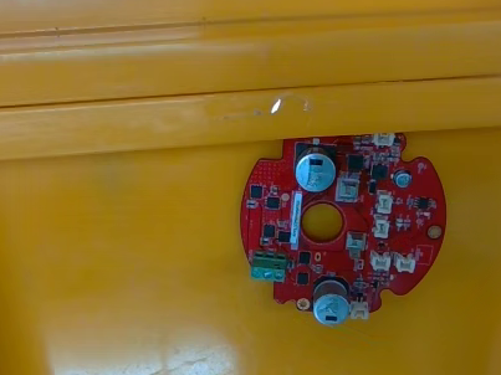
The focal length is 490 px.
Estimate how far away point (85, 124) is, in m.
0.145
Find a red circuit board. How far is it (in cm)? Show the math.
Pixel: (413, 232)
Edge pixels: (240, 222), (445, 222)
Size in pixels = 445 - 240 = 205 px
Physical size ≈ 9.4 cm
Depth = focal length * physical size / size in pixels = 490 * 9.4 / 205 = 22.5 cm
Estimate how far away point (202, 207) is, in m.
0.222
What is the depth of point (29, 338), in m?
0.242
